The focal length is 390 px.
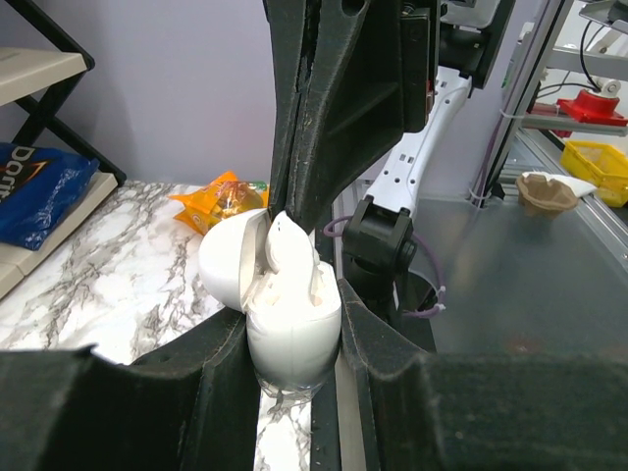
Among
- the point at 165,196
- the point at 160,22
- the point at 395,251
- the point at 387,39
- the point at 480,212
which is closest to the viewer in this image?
the point at 387,39

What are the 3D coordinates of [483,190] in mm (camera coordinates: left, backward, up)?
(-330, -758, 98)

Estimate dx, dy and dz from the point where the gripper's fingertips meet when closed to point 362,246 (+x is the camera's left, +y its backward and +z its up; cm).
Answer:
(-6.2, -31.5, 1.1)

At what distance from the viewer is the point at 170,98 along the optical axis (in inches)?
26.51

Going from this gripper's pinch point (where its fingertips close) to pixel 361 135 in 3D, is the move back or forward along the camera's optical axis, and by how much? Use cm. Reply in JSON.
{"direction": "forward", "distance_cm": 2.0}

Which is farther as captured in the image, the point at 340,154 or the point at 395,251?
the point at 395,251

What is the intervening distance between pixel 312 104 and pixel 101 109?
700 millimetres

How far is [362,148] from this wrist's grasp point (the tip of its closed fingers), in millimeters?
68

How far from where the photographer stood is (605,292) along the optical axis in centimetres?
60.8

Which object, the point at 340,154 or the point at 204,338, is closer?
the point at 204,338

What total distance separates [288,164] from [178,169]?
2.253 feet

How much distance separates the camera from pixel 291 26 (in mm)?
136

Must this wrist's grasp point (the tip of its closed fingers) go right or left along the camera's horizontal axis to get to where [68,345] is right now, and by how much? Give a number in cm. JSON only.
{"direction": "left", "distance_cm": 28.8}

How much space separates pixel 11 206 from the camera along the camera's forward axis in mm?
548

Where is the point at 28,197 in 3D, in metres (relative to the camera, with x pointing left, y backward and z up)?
(0.421, -0.556, 0.062)

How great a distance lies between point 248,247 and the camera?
0.10 m

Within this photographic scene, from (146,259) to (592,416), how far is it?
610mm

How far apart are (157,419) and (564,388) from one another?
34 millimetres

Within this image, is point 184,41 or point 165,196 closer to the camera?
point 184,41

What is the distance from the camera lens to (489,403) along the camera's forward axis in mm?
31

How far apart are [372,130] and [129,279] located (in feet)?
1.57

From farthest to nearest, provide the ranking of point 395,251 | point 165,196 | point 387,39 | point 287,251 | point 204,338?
point 165,196
point 395,251
point 387,39
point 287,251
point 204,338

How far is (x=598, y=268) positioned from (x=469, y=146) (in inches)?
12.08

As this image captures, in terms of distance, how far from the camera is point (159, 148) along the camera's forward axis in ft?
2.40

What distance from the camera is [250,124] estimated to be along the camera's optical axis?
27.70 inches

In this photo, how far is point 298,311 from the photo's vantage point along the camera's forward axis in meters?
0.09

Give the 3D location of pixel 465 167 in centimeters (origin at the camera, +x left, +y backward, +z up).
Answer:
(-29.3, -75.4, 14.3)
